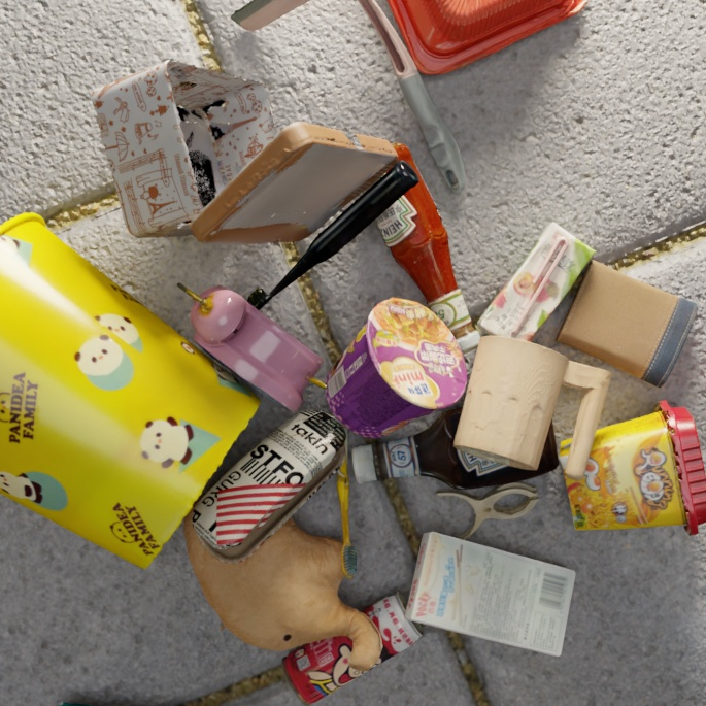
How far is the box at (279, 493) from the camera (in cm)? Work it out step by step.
Edge pixels: (204, 544), (338, 421)
True size ≈ 16.5 cm
Size in pixels = √((338 − 204)² + (544 − 421)²) = 182 px
Focal length ≈ 950 px
Distance = focal length × true size / size in pixels = 950 × 16.5 / 182 = 86.1 cm
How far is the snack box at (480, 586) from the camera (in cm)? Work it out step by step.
Edge pixels: (414, 572), (569, 611)
True size ≈ 15.3 cm
Size in pixels = √((569 − 414)² + (611 − 572)²) = 160 px
Distance = focal length × true size / size in pixels = 950 × 15.3 / 160 = 90.8 cm
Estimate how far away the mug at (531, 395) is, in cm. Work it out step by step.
Edge pixels: (466, 390), (598, 426)
True size ≈ 12.4 cm
Size in pixels = √((598 − 466)² + (426 − 390)²) = 137 px
Distance = focal length × true size / size in pixels = 950 × 12.4 / 137 = 86.0 cm
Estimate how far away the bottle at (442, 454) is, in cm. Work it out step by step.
Edge pixels: (351, 450), (558, 450)
True size ≈ 20.1 cm
Size in pixels = 558 − 351 = 207 px
Distance = focal length × true size / size in pixels = 950 × 20.1 / 207 = 92.2 cm
